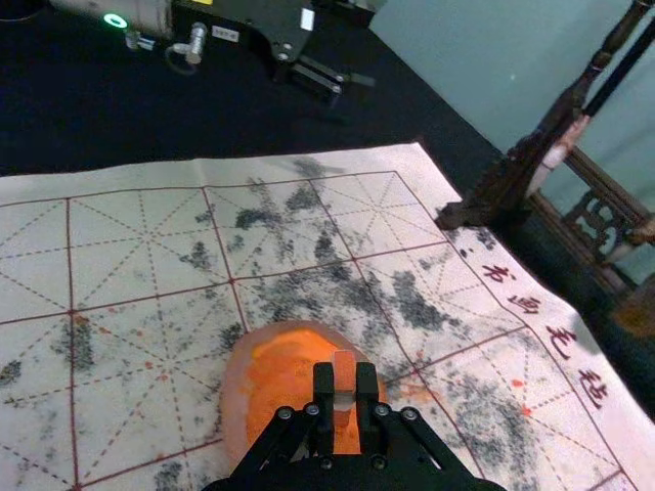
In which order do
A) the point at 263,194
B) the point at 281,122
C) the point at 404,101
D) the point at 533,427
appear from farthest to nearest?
the point at 404,101, the point at 281,122, the point at 263,194, the point at 533,427

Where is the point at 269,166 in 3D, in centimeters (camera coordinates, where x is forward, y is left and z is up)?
(38.1, 5.2, 7.5)

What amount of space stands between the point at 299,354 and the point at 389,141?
0.29 metres

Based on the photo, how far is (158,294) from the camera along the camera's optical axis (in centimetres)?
26.5

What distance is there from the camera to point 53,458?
194 millimetres

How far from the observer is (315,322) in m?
0.26

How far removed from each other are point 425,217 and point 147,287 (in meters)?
0.24

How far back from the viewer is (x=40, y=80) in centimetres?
38.8

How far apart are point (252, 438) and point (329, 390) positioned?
86 mm

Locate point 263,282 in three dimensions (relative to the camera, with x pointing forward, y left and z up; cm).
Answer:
(28.9, 4.4, -2.7)

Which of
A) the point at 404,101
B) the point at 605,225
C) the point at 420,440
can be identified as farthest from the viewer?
the point at 404,101

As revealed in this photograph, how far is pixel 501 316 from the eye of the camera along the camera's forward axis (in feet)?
1.01

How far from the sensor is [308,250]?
1.051ft

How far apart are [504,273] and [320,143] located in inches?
8.67

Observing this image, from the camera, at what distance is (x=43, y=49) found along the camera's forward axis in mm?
422

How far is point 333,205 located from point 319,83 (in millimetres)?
113

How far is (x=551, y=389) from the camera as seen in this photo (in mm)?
272

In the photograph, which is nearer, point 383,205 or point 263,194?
point 263,194

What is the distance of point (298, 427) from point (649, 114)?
0.41m

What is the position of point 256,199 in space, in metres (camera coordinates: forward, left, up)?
(0.347, 0.059, 0.039)

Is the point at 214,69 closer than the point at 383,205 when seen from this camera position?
No

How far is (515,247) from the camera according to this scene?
1.224ft

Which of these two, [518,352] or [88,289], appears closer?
[88,289]
